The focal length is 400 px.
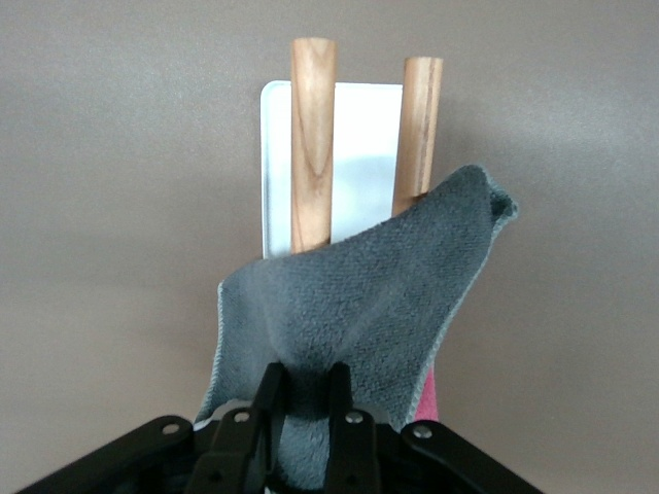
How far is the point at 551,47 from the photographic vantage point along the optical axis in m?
0.246

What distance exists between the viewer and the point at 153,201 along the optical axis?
0.271m

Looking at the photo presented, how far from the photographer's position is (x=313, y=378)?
0.150 m

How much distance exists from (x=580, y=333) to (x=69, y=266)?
38.3 cm

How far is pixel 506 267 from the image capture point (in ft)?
0.943

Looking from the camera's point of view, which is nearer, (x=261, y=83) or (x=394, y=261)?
(x=394, y=261)

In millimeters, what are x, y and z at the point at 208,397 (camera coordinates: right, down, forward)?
(-66, 78, 211)

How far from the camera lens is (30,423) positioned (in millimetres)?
322

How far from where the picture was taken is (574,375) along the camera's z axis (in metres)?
0.314

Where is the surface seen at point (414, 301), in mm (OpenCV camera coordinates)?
(33, 20, 161)

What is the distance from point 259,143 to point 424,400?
0.600ft

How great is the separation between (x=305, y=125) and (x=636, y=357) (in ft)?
1.084

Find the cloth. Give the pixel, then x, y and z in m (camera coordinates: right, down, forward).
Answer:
[359, 298], at (0.010, 0.017, 0.147)

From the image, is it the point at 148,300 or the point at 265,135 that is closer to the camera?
the point at 265,135

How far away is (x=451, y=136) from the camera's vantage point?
261 millimetres

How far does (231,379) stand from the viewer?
0.201 meters

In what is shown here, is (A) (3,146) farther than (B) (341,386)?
Yes

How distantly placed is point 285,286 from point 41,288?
24.2 cm

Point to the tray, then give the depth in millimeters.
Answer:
(359, 135), 256 millimeters
